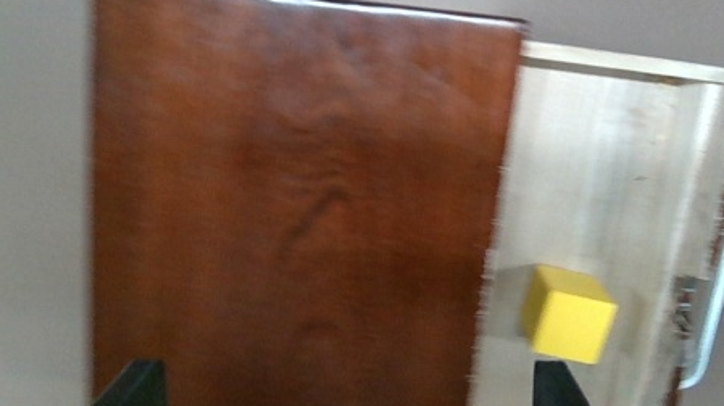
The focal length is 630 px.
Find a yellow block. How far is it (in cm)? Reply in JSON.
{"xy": [570, 310], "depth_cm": 43.3}
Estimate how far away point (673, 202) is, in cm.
44.4
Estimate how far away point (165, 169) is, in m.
0.385
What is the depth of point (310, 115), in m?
0.373
